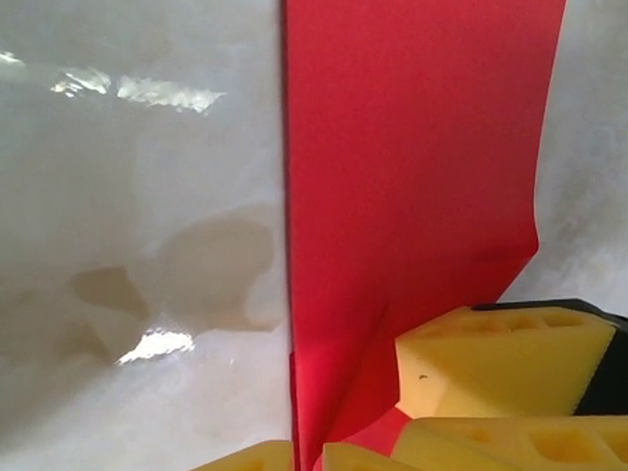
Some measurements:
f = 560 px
- The spot at (x=104, y=172) from the paper at pixel (x=415, y=135), distance?
- 72 millimeters
- Could you estimate how far the spot at (x=118, y=300) is from the camera?
- 93 millimeters
- What's the 3D distance the spot at (x=51, y=321) to the spot at (x=375, y=94)?
- 76 millimeters
